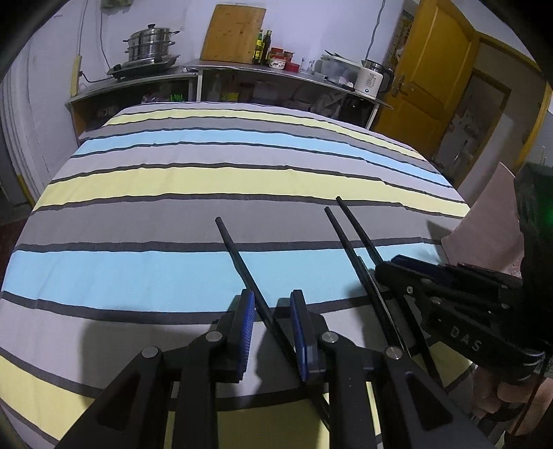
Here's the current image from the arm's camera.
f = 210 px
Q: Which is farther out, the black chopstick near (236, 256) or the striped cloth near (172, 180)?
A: the striped cloth
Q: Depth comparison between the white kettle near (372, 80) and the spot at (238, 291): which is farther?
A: the white kettle near (372, 80)
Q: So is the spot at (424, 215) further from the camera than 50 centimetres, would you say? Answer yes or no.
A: no
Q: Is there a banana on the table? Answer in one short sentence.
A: No, there is no banana on the table.
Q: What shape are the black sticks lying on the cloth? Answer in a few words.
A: Long, thin and straight
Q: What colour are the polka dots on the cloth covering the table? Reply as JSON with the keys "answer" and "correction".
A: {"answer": null, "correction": "The cloth has no polka dots; it has stripes."}
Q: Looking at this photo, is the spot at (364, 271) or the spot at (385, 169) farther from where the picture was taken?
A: the spot at (385, 169)
